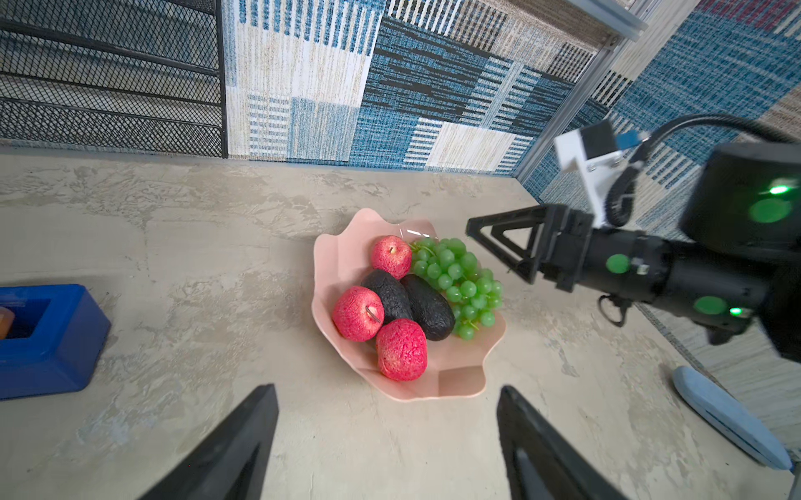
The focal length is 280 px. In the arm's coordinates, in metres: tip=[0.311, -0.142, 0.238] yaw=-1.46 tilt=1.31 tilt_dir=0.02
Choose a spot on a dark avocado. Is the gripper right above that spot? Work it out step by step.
Dark avocado: at (432, 313)
Where the gripper would land: below the image
Offset right in the image ≈ 0.115 m
Offset up in the image ≈ 0.161 m
Image right, in the arm's axes = (cos(yaw), sin(yaw)) = (cos(-1.46), sin(-1.46)) = (0.111, -0.994)
Image up, in the arm's axes = (-sin(yaw), cos(yaw)) = (0.994, 0.111)
Move = offset right · image right + offset up · image up = 0.115 · (0.111, -0.994) + 0.161 · (0.994, 0.111) = (0.173, -0.096) m
New position = tip + move = (0.311, -0.142) + (0.173, -0.096) = (0.484, -0.238) m
Distance to move = √(0.173² + (-0.096)²) = 0.198 m
Lined up (within 0.02 m)? 0.198 ≥ 0.02, so no
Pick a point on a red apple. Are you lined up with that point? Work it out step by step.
Red apple: at (357, 315)
Where the gripper would land: below the image
Offset right in the image ≈ 0.018 m
Offset up in the image ≈ 0.125 m
Image right, in the arm's axes = (cos(yaw), sin(yaw)) = (cos(-1.46), sin(-1.46)) = (0.111, -0.994)
Image up, in the arm's axes = (-sin(yaw), cos(yaw)) = (0.994, 0.111)
Move = offset right · image right + offset up · image up = 0.018 · (0.111, -0.994) + 0.125 · (0.994, 0.111) = (0.126, -0.004) m
New position = tip + move = (0.311, -0.142) + (0.126, -0.004) = (0.437, -0.146) m
Distance to move = √(0.126² + (-0.004)²) = 0.126 m
Lined up (within 0.02 m)? 0.126 ≥ 0.02, so no
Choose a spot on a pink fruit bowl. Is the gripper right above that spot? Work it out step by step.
Pink fruit bowl: at (454, 377)
Where the gripper would land: below the image
Offset right in the image ≈ 0.137 m
Offset up in the image ≈ 0.095 m
Image right, in the arm's axes = (cos(yaw), sin(yaw)) = (cos(-1.46), sin(-1.46)) = (0.111, -0.994)
Image up, in the arm's axes = (-sin(yaw), cos(yaw)) = (0.994, 0.111)
Move = offset right · image right + offset up · image up = 0.137 · (0.111, -0.994) + 0.095 · (0.994, 0.111) = (0.110, -0.126) m
New position = tip + move = (0.311, -0.142) + (0.110, -0.126) = (0.421, -0.268) m
Distance to move = √(0.110² + (-0.126)²) = 0.167 m
Lined up (within 0.02 m)? 0.167 ≥ 0.02, so no
